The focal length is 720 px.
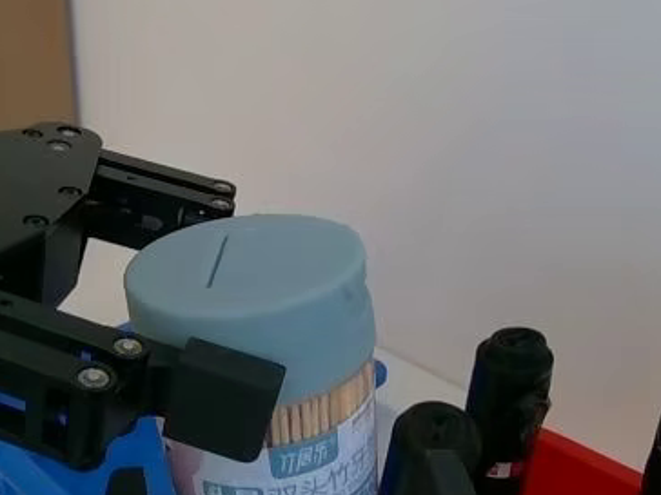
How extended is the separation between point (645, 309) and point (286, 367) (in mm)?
427

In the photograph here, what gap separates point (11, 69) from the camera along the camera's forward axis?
2.546 feet

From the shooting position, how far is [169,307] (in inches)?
5.01

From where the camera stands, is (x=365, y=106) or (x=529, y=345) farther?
(x=365, y=106)

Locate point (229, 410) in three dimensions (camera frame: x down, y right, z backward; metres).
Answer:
(0.028, -0.018, -0.123)

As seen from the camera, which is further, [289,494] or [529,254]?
[529,254]

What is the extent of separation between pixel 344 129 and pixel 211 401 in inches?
19.95

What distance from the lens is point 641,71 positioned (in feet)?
1.50

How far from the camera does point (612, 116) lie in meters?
0.47

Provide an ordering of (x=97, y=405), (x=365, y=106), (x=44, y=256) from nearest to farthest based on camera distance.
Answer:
(x=97, y=405) → (x=44, y=256) → (x=365, y=106)

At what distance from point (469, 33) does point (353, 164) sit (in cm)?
15.0

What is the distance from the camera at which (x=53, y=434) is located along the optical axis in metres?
0.12

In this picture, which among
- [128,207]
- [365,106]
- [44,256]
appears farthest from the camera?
[365,106]

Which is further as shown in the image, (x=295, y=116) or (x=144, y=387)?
(x=295, y=116)

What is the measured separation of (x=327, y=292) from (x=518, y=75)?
1.363ft

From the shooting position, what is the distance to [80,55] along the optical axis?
826 mm

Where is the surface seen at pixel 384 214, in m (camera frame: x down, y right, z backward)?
(-0.027, 0.044, -0.612)

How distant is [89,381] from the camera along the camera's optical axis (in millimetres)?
111

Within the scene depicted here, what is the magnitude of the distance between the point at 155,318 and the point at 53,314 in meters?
0.02

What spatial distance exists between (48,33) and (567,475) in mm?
699

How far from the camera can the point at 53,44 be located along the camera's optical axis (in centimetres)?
80.4

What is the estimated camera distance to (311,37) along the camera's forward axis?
0.61 m

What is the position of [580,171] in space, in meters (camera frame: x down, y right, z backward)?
(-0.051, 0.167, -0.497)
